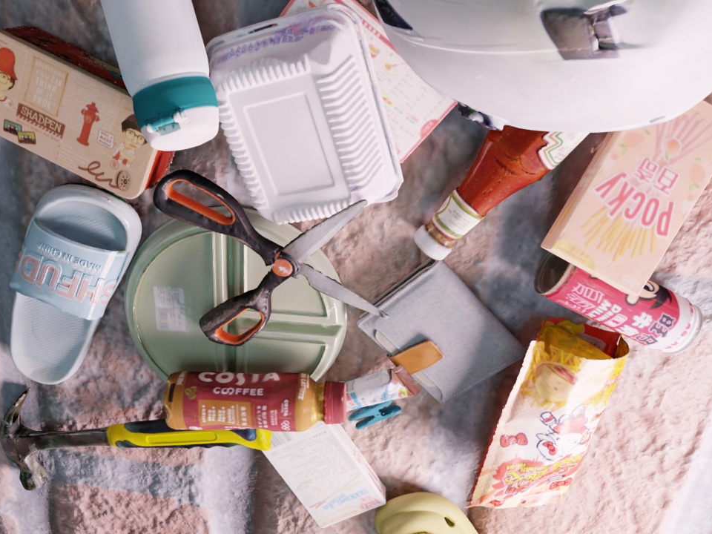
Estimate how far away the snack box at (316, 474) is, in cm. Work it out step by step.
Opposite edges: (291, 432), (353, 517)
Physical size ≈ 11.5 cm
Size in pixels = sqrt((353 - 291)^2 + (517 - 432)^2) = 105 px
Focal length ≈ 680 px
Distance from the camera = focal length * physical size / size in pixels = 680 * 11.5 / 105 = 74.5 cm
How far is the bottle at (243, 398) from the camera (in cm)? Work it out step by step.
Opposite edges: (162, 400), (346, 403)
Physical size ≈ 18.0 cm
Size in pixels = sqrt((346 - 162)^2 + (403 - 400)^2) = 184 px
Distance from the camera = focal length * physical size / size in pixels = 680 * 18.0 / 184 = 66.5 cm
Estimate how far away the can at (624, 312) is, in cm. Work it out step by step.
Opposite edges: (540, 262), (696, 337)
Physical size ≈ 15.3 cm
Size in pixels = sqrt((696 - 540)^2 + (337 - 262)^2) = 173 px
Distance from the camera = focal length * physical size / size in pixels = 680 * 15.3 / 173 = 60.1 cm
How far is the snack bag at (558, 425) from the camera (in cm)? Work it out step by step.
Opposite edges: (587, 324), (512, 507)
Physical size ≈ 19.1 cm
Size in pixels = sqrt((587 - 512)^2 + (507 - 324)^2) = 198 px
Distance from the camera = focal length * physical size / size in pixels = 680 * 19.1 / 198 = 65.6 cm
